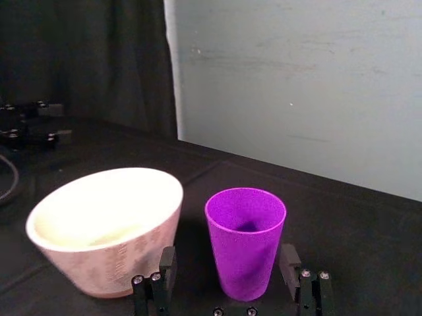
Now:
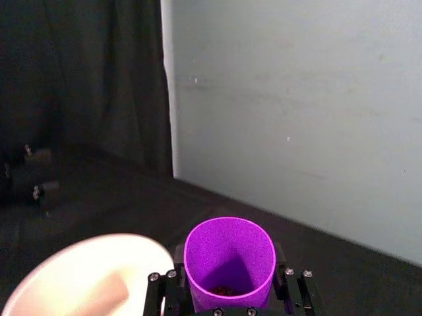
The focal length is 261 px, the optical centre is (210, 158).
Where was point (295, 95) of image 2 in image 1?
[297, 59]
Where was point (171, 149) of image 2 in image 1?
[175, 123]
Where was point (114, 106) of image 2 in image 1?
[119, 80]
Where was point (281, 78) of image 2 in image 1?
[283, 43]
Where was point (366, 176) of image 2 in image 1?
[368, 136]
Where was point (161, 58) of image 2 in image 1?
[164, 31]
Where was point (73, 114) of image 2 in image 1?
[79, 87]
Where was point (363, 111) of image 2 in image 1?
[365, 71]
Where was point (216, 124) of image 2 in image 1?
[220, 95]
